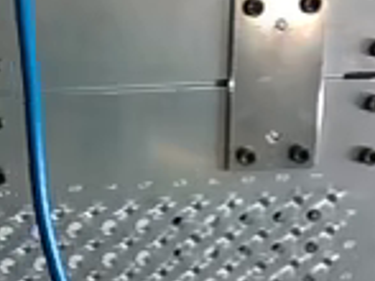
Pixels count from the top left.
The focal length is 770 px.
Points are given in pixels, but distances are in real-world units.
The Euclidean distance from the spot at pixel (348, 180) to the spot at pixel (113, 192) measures 13.6 centimetres.
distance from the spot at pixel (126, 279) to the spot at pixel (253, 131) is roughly 11.2 centimetres
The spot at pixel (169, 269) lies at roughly 45.0 centimetres from the camera.
